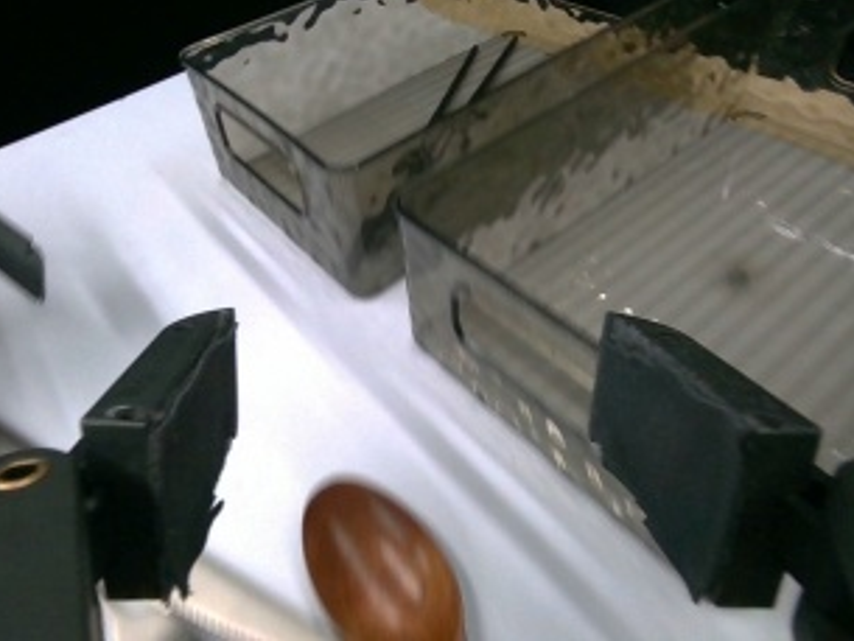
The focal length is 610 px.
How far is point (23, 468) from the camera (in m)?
0.063
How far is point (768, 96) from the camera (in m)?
0.334
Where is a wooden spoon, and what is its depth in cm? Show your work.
Location: (382, 575)
Opposite edges: (306, 561), (446, 561)
Apparent size = 446 - 306 = 140 px
Actual size ≈ 4.5 cm
Distance from the camera = focal length × actual size / apparent size = 610 × 4.5 / 140 = 19.6 cm
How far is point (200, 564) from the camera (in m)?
0.214
